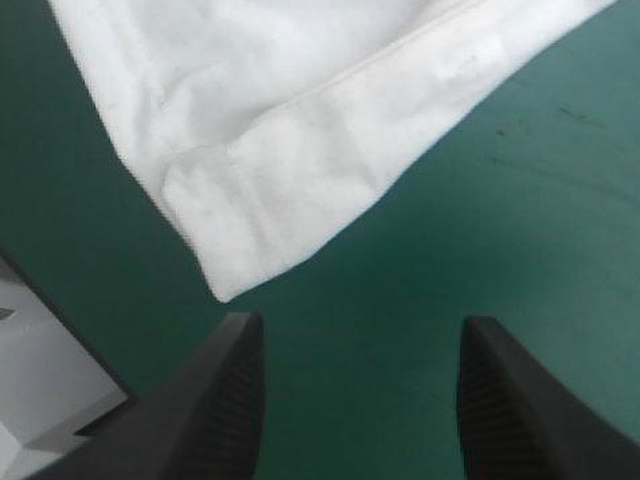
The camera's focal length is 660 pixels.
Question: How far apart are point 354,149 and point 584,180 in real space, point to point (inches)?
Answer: 2.7 inches.

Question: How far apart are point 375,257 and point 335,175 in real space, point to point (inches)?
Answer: 1.2 inches.

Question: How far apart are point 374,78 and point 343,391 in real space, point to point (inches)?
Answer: 3.9 inches.

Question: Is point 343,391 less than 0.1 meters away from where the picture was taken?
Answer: Nope.

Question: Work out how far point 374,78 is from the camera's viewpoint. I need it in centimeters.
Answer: 17.8 centimeters.

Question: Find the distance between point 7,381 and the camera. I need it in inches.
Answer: 17.2 inches.

